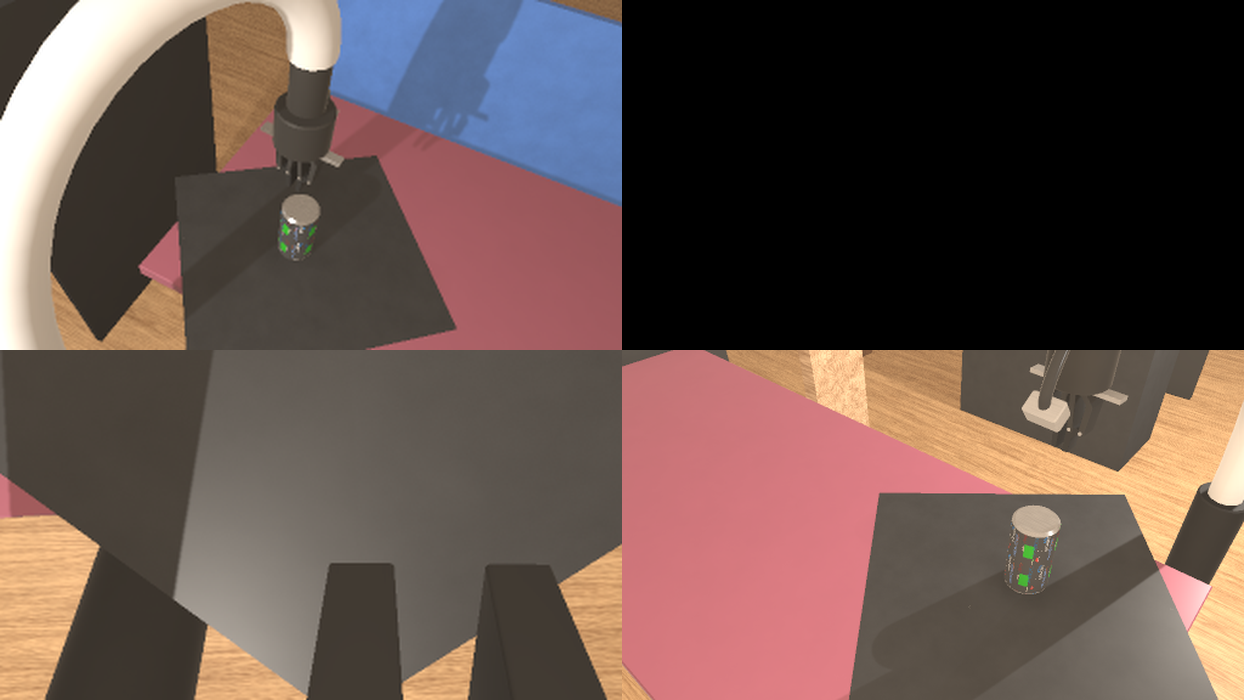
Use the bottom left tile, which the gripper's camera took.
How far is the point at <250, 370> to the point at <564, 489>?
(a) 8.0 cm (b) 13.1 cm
(b) 13.1 cm
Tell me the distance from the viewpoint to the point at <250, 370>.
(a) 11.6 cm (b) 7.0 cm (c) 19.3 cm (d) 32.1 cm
(d) 32.1 cm
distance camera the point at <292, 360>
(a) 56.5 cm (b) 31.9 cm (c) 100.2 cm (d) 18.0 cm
(b) 31.9 cm
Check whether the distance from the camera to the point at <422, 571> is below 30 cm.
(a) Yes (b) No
(b) No
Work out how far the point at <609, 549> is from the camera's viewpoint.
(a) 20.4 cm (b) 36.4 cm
(b) 36.4 cm
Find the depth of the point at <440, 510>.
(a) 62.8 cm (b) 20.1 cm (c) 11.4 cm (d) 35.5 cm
(d) 35.5 cm
